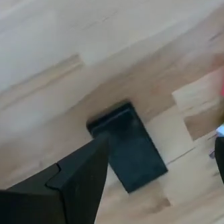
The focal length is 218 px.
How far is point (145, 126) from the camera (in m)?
0.177
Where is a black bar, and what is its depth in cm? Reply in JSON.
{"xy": [129, 151], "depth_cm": 16.3}
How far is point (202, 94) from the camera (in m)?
0.179
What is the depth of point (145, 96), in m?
0.172
